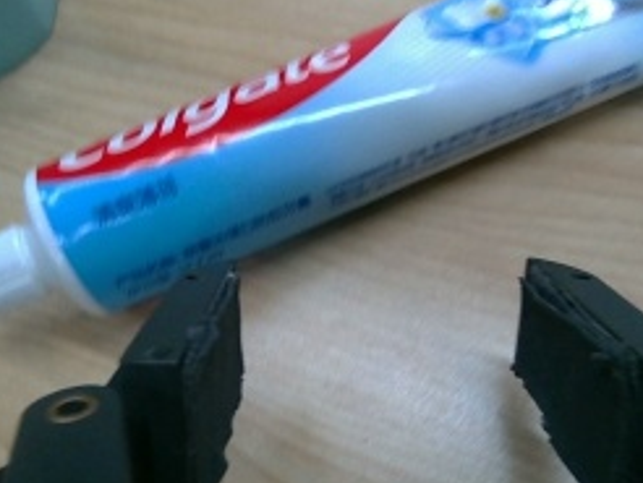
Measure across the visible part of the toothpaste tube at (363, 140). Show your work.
True size: about 3.6 cm
Endpoints: (325, 51), (385, 192)
Size in the image = sqrt((385 - 325)^2 + (192 - 51)^2) = 153 px
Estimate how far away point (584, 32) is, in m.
0.138
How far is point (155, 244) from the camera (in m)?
0.121
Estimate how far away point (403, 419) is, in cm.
12.2
